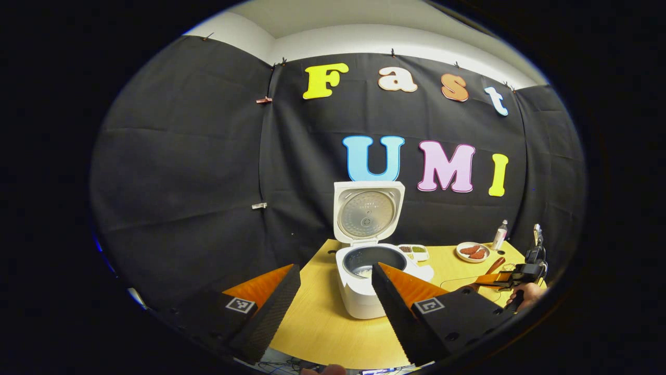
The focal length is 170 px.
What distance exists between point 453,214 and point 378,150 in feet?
1.947

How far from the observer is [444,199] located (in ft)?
2.537

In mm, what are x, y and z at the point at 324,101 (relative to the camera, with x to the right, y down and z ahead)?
(-57, -586, 831)

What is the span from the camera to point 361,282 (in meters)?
0.334

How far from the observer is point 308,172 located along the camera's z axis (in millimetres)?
929

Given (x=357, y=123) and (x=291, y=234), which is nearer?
(x=357, y=123)

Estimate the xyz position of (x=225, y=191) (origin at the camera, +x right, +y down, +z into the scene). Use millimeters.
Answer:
(-530, 4, 685)

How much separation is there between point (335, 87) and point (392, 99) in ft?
1.101

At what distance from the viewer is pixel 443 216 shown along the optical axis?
782 millimetres

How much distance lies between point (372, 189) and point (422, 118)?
632mm

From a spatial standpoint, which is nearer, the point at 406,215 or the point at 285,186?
the point at 406,215

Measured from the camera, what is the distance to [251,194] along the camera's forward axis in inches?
33.41

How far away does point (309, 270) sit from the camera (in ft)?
2.076

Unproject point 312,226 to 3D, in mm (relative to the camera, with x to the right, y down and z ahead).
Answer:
(-138, 250, 1001)

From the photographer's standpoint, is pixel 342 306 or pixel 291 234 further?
pixel 291 234

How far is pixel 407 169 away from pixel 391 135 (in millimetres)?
221

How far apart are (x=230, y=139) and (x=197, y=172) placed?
0.863 feet

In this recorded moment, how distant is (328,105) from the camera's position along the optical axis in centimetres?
83.4

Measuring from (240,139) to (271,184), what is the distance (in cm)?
35.3

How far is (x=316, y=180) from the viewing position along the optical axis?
36.71 inches

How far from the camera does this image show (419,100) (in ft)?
2.383
